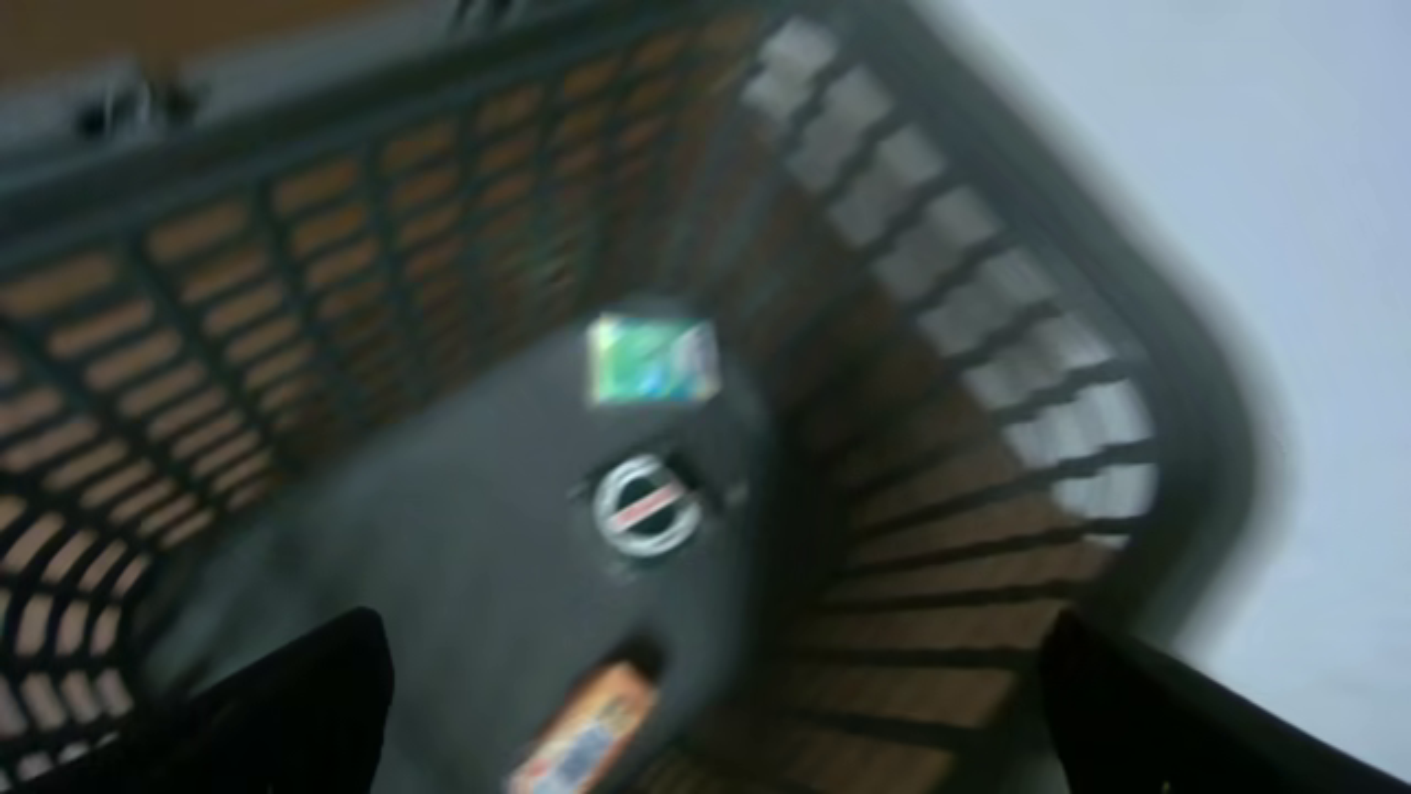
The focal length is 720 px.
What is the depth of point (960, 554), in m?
0.354
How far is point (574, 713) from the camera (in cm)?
36.7
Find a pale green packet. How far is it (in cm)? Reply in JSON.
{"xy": [653, 362], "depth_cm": 44.4}
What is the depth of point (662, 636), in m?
0.408
